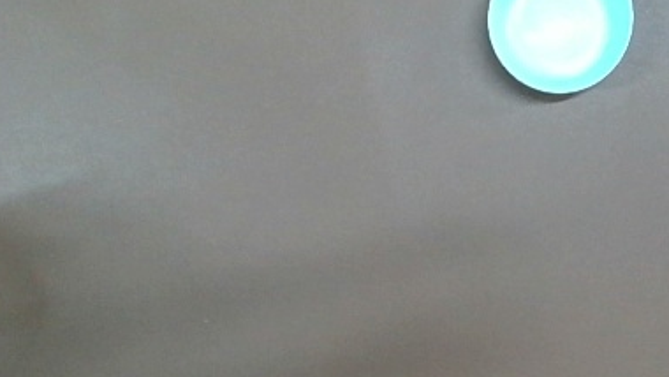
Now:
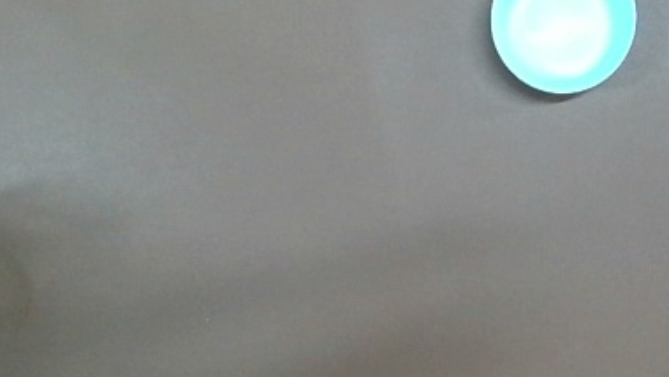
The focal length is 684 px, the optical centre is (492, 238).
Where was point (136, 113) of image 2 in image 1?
[134, 115]
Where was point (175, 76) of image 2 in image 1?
[173, 78]
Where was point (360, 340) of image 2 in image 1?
[359, 341]
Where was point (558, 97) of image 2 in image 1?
[556, 97]
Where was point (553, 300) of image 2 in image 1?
[552, 300]
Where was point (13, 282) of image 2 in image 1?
[12, 284]
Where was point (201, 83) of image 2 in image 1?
[199, 85]
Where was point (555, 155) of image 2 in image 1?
[553, 155]
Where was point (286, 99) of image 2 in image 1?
[283, 100]
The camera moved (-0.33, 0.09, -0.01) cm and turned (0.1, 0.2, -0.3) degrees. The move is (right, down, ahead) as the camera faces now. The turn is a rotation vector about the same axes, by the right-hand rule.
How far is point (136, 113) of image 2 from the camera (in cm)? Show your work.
In image 1: (134, 115)
Lens distortion: small
Corrected for the turn = (134, 115) rotated by (-0.1, -0.2, 0.3) degrees = (132, 114)
Shift in x = 132 − 136 = -4 px, too small to triangulate
Estimated depth ≈ 61.7 cm
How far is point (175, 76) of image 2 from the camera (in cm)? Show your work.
In image 1: (173, 78)
Lens distortion: small
Corrected for the turn = (173, 78) rotated by (-0.1, -0.2, 0.3) degrees = (171, 77)
Shift in x = 171 − 175 = -4 px, too small to triangulate
Estimated depth ≈ 61.1 cm
